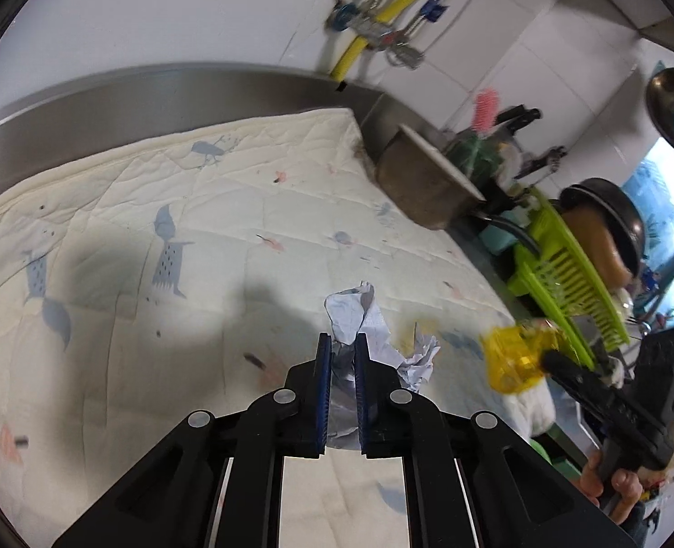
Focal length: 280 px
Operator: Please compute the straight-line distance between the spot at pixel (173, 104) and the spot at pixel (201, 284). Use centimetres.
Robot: 14.5 centimetres or so.
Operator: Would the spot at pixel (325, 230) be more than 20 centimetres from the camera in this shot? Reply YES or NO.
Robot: YES
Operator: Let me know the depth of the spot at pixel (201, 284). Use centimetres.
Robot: The spot at pixel (201, 284) sits about 18.4 centimetres away.
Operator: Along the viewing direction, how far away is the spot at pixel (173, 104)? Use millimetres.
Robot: Looks like 161 millimetres.
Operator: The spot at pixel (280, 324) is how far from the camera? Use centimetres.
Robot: Around 20.0 centimetres.
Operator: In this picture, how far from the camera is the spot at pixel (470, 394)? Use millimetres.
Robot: Roughly 249 millimetres from the viewpoint.
